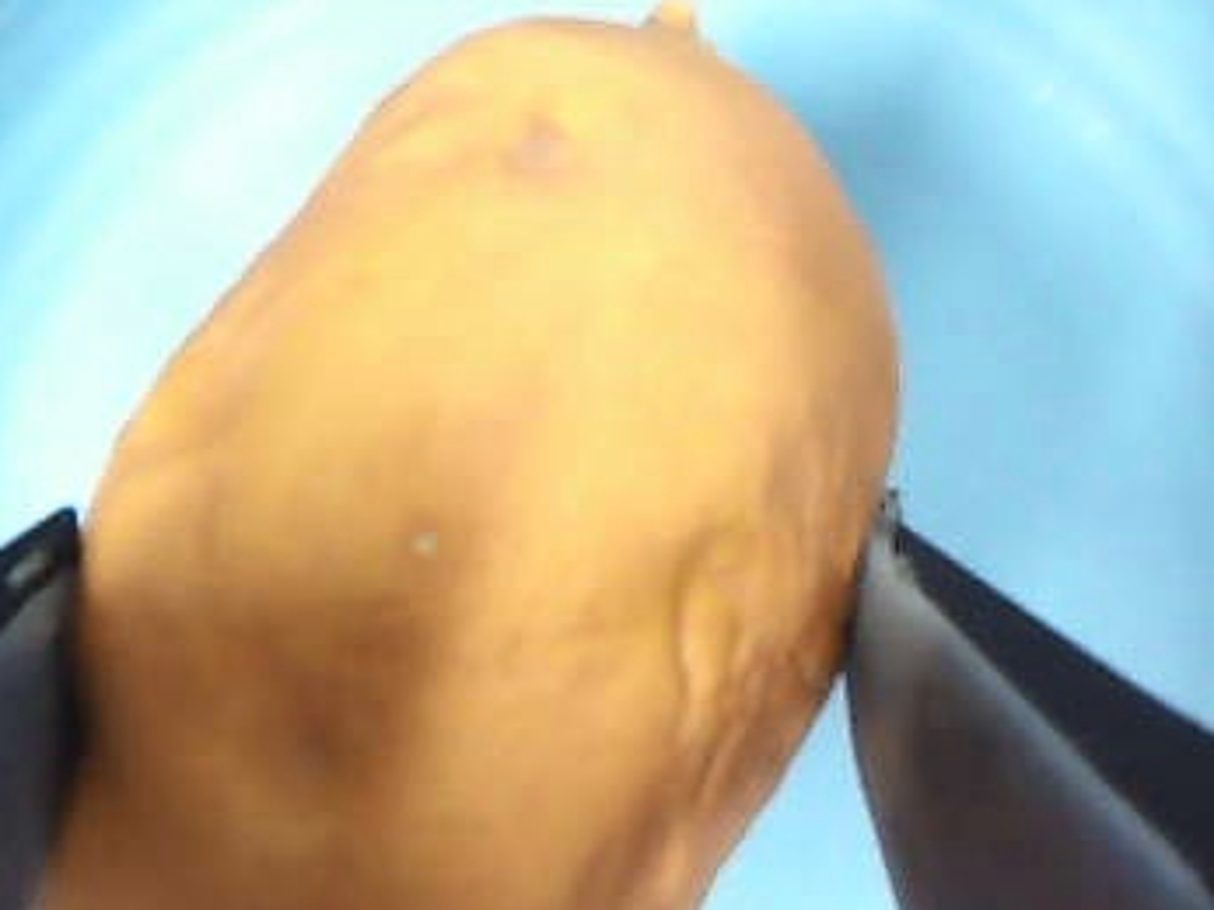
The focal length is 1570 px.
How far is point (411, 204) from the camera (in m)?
0.11
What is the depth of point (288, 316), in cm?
11.0
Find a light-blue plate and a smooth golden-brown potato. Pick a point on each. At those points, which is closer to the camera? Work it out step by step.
Light-blue plate: at (1212, 407), depth: about 18.8 cm
Smooth golden-brown potato: at (481, 523), depth: about 9.9 cm
Compare the depths: 9.9 < 18.8
Closer: smooth golden-brown potato
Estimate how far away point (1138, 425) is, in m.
0.19
